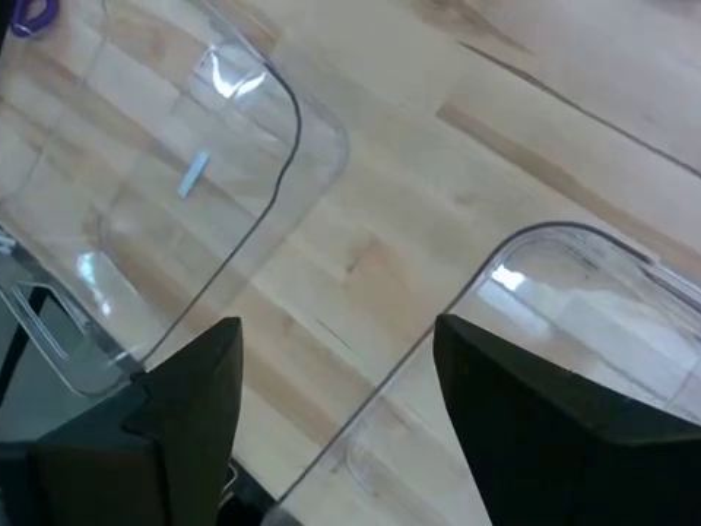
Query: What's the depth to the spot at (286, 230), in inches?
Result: 14.2 inches
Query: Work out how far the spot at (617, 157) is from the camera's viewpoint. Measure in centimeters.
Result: 28.6 centimeters
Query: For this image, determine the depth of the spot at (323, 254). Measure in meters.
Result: 0.353 meters
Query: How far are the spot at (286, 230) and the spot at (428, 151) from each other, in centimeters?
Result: 11.8 centimeters
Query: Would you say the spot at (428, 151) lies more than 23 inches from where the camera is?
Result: No
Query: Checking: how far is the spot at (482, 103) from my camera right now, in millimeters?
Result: 306 millimeters
